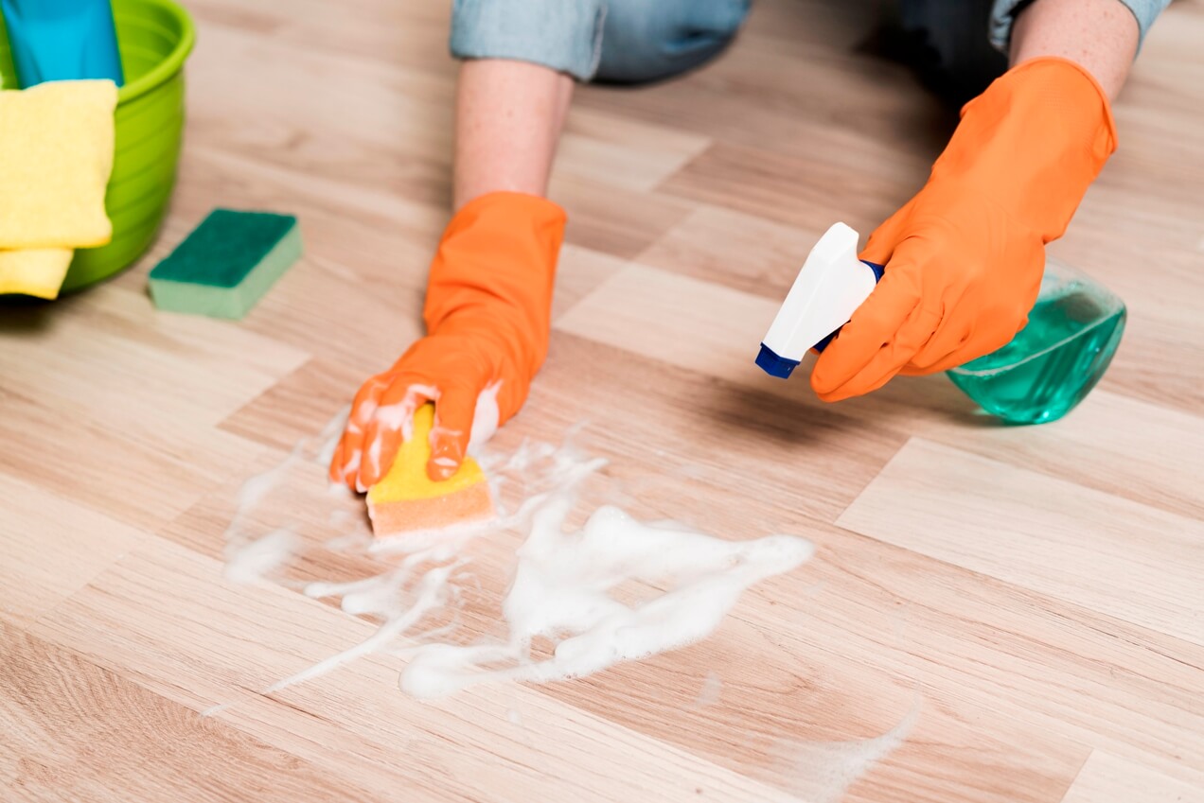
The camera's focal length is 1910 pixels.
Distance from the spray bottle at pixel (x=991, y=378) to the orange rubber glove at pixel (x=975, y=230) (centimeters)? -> about 14.4 centimeters
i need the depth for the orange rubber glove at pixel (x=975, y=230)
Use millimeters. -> about 1110 millimeters
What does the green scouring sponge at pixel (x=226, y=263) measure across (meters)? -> about 0.072 meters
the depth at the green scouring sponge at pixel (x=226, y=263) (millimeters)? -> about 1365 millimeters
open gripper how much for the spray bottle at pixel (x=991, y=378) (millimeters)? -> about 98 millimeters
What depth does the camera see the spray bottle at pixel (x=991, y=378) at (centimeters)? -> about 122.2 centimeters
